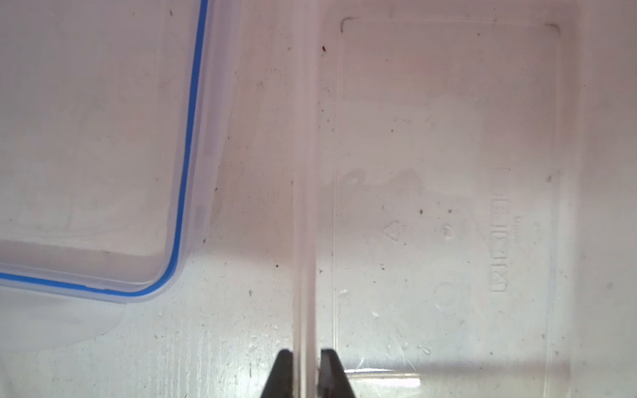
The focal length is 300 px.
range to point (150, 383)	0.144 m
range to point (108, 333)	0.141 m
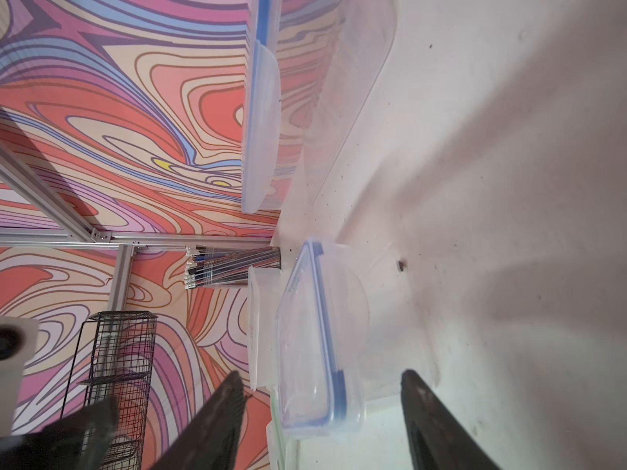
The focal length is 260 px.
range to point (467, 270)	0.111 m
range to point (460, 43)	0.116 m
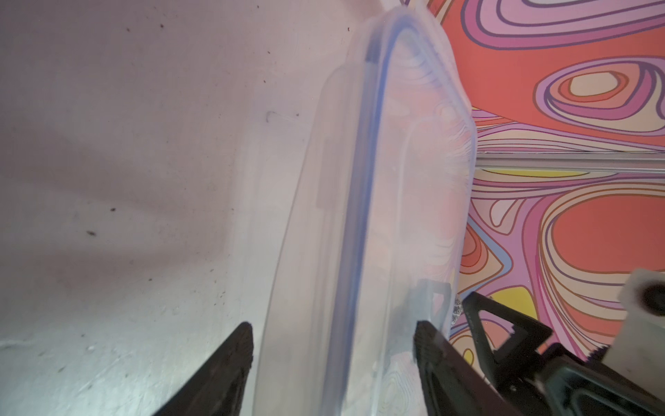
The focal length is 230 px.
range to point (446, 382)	0.072 m
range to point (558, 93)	0.375 m
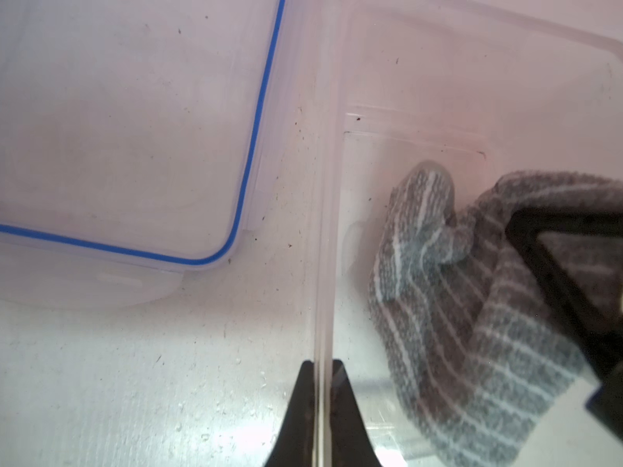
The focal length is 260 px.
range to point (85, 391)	0.132 m
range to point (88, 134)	0.140 m
